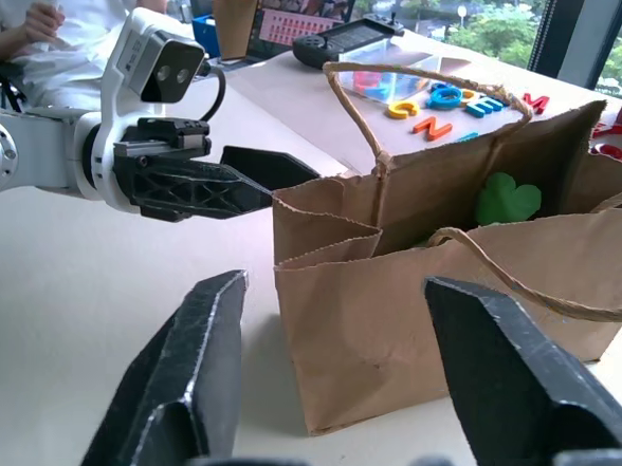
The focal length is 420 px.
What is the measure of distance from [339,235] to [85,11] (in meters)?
1.154

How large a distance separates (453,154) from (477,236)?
2.63 inches

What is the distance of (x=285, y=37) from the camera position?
1.028 m

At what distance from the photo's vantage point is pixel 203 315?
74mm

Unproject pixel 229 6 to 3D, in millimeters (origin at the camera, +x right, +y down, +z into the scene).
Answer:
(-215, -593, 1088)

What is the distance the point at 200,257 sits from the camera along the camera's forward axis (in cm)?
37.4

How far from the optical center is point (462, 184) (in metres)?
0.247

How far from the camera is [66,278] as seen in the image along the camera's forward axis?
36.3cm

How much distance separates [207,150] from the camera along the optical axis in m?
0.291

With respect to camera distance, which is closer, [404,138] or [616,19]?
[404,138]

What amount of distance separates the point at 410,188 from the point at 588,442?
0.184m

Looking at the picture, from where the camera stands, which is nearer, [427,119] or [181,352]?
[181,352]

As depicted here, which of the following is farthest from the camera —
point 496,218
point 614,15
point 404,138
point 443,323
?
point 614,15

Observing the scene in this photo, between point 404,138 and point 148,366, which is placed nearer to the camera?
point 148,366

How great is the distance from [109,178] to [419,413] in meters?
0.236

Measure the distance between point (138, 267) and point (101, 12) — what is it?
96.9cm

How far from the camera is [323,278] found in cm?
17.1

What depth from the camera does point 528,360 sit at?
6.5cm

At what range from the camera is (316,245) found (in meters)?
0.191

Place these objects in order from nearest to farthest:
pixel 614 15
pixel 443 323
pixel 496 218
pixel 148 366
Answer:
pixel 148 366 < pixel 443 323 < pixel 496 218 < pixel 614 15

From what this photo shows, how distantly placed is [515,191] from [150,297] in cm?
28.1

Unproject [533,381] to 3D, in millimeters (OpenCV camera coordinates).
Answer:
(34, 23, 63)

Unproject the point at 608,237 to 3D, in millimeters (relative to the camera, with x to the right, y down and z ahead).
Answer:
(146, 2, 205)
